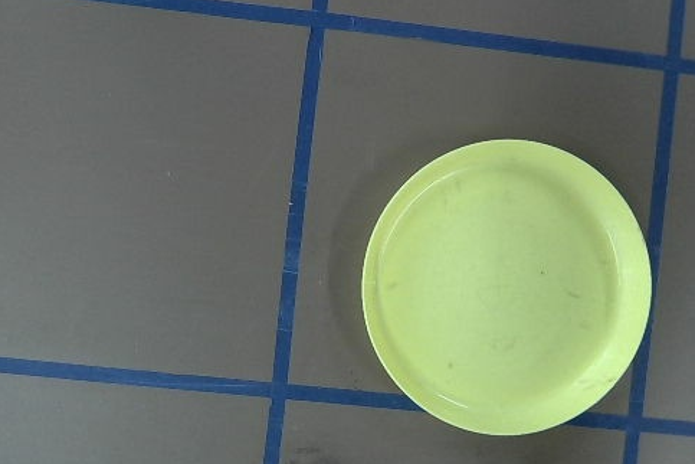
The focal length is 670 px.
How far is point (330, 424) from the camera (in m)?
0.428
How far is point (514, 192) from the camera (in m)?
0.426
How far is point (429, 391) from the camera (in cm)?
42.3
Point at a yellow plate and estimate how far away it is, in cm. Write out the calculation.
Position in the image: (507, 267)
Edges: (506, 140), (506, 434)
Apparent span = 434 - 140 = 294 px
True span ≈ 18.4 cm
Distance = focal length · true span / apparent span = 670 · 18.4 / 294 = 41.9 cm
